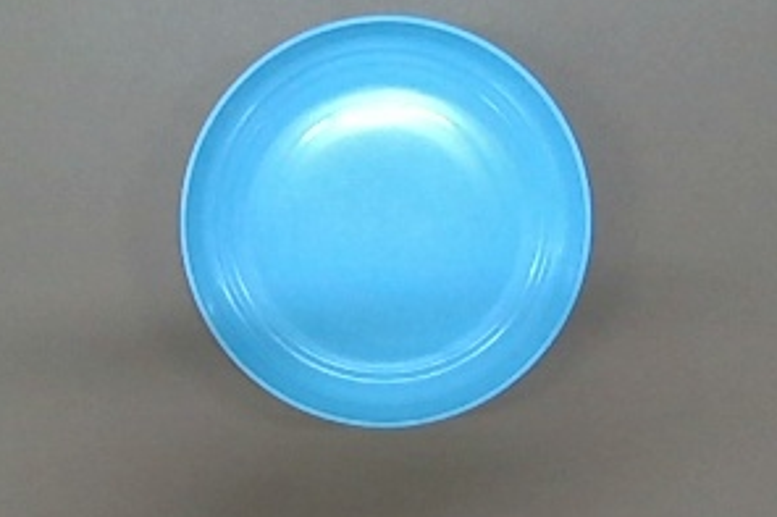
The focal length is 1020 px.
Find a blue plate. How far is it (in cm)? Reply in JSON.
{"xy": [389, 192], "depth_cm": 50.2}
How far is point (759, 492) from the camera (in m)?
0.554
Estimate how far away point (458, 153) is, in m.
0.497
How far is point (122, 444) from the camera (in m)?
0.540
